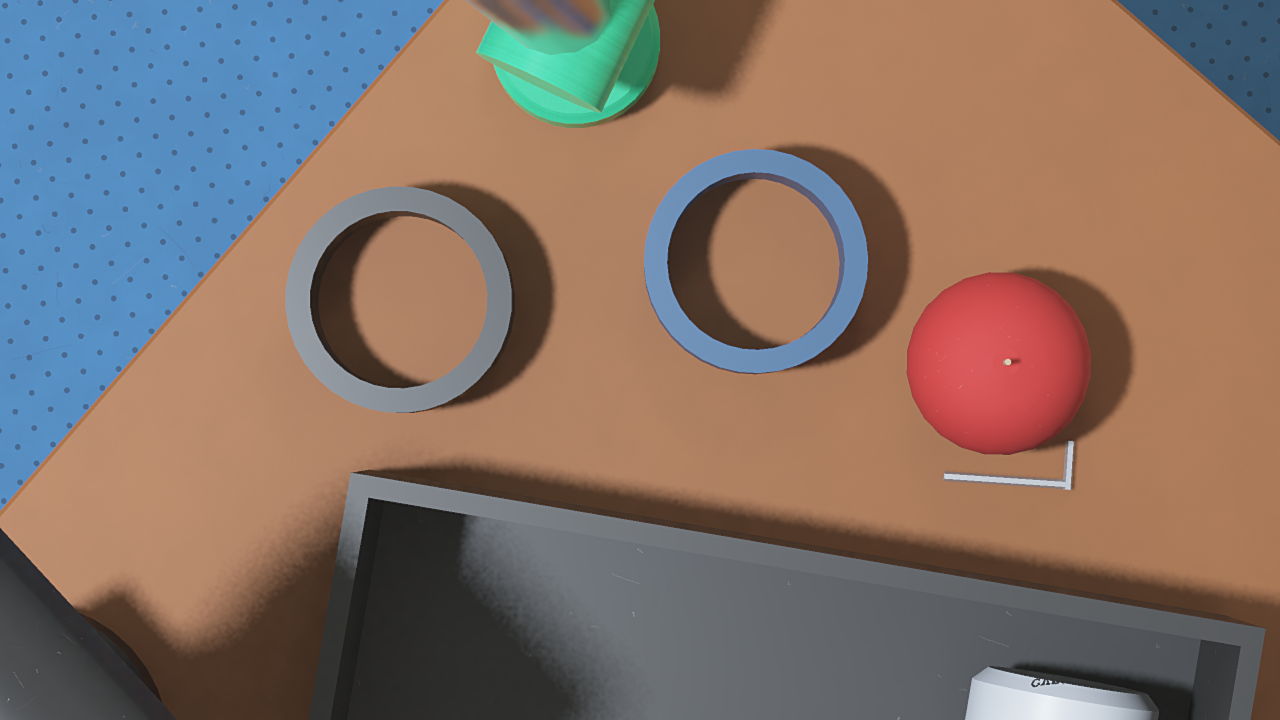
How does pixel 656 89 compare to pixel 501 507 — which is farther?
pixel 656 89

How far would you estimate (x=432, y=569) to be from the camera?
1816 mm

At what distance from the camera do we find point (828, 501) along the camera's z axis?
1820 mm

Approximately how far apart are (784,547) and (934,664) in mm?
147

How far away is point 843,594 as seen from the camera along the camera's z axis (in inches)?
71.51

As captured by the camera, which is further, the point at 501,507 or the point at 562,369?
the point at 562,369

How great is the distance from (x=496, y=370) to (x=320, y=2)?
33.11 inches

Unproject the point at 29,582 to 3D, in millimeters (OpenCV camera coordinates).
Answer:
(-210, 77, 1429)

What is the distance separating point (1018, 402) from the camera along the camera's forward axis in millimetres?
1751

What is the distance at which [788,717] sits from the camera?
181.5 centimetres

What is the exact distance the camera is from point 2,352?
2.61 m

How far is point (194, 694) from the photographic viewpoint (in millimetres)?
1819

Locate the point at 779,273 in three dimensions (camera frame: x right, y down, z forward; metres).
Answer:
(0.061, -0.038, 1.821)

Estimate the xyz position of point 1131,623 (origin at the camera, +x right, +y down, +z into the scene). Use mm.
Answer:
(201, 108, 1699)

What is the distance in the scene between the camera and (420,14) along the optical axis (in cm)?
261.8

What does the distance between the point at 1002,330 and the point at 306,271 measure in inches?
11.70

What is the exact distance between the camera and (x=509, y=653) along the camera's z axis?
1.82 meters

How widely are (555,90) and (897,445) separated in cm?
24.6

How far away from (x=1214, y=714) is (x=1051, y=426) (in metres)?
0.14

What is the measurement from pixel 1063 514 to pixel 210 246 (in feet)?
3.04
